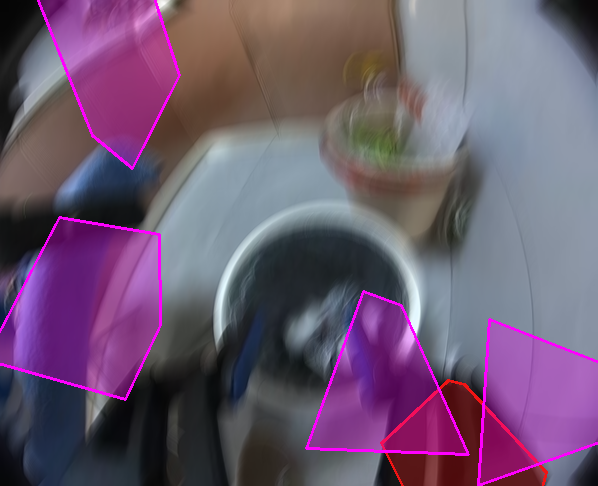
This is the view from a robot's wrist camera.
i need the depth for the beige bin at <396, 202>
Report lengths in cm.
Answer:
38.1 cm
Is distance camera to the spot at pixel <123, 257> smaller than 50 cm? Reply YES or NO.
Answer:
NO
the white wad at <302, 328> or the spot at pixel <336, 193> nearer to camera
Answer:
the white wad at <302, 328>
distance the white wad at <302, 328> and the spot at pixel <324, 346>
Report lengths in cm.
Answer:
4.9 cm
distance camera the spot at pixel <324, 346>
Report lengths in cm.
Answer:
37.9 cm
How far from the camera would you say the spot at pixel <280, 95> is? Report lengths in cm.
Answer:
66.1 cm
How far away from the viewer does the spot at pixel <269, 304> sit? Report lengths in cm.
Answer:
34.4 cm
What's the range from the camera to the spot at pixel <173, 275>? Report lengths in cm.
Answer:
67.5 cm
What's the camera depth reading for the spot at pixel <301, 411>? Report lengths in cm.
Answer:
40.6 cm
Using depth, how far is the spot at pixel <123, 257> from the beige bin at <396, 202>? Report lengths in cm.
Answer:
91.6 cm
